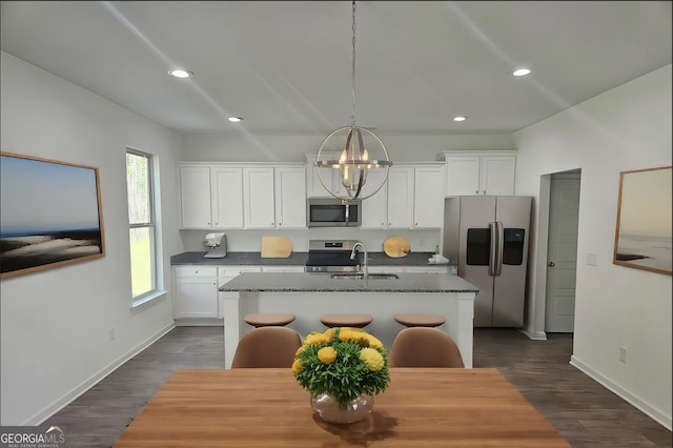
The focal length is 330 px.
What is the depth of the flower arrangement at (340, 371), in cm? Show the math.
Endpoints: (291, 367), (388, 367)
Actual size ≈ 34.5 cm
Size in the image = 388 - 291 = 97 px
Distance = focal length * actual size / size in the image = 330 * 34.5 / 97 = 117.4 cm
